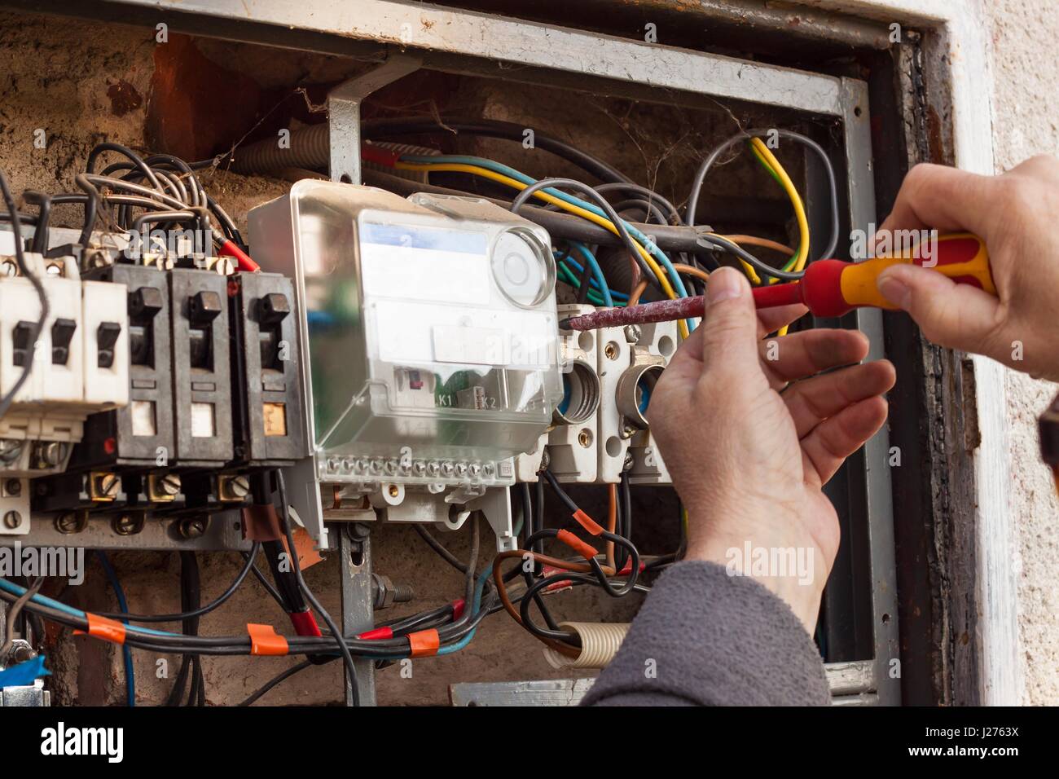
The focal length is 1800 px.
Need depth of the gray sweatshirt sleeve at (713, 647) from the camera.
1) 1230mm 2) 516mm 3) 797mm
3) 797mm
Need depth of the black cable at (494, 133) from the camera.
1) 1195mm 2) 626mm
1) 1195mm
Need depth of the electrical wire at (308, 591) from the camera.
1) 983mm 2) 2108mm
1) 983mm
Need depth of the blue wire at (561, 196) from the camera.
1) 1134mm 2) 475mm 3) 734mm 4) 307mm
1) 1134mm
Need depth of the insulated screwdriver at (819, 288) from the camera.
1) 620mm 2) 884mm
2) 884mm
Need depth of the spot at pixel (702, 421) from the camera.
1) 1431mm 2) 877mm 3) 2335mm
2) 877mm
